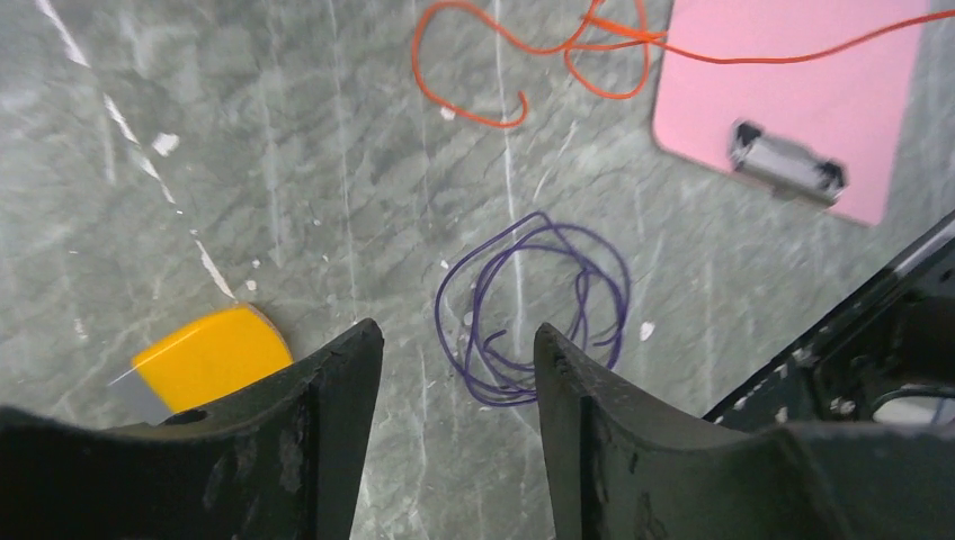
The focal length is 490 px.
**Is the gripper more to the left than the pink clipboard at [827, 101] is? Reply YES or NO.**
YES

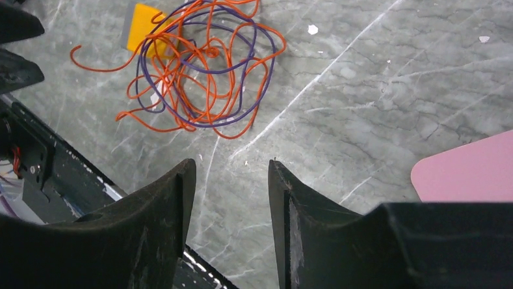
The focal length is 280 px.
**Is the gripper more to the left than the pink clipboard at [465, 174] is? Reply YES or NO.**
YES

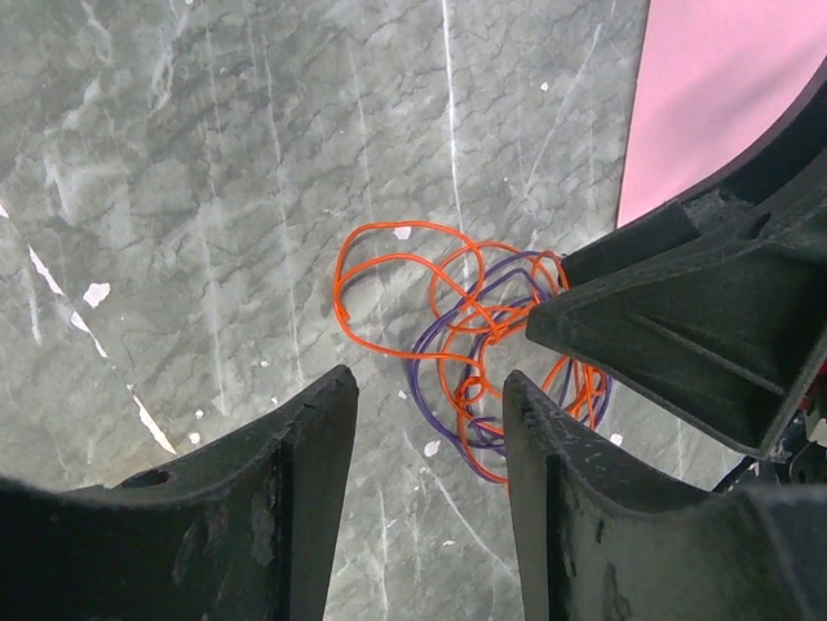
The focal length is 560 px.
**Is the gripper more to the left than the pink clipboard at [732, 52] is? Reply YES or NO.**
YES

